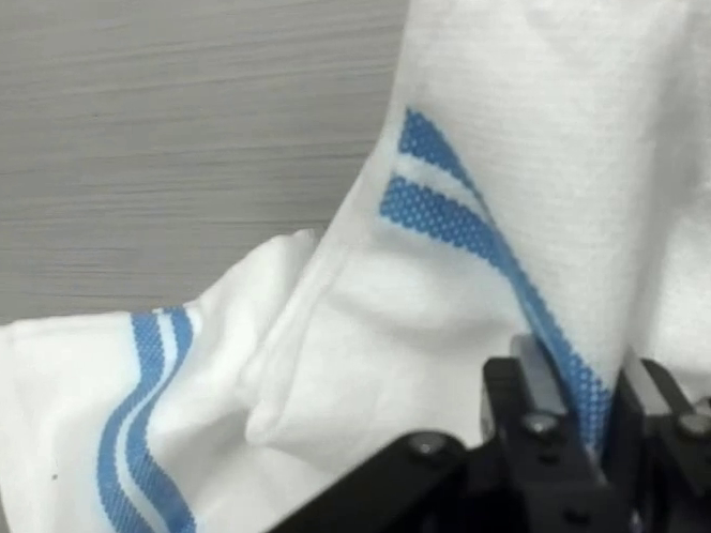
- Work out which of the spot at pixel (708, 263) and the spot at pixel (671, 399) is closer to the camera. Answer in a sentence.
- The spot at pixel (671, 399) sits closer.
- How much distance separates the camera from the spot at pixel (678, 186)? Tell me briefly.
- About 15.8 centimetres.
- Would the spot at pixel (24, 314) be farther from the viewpoint than the cloth @ (573, 55)? Answer yes or no.
- Yes
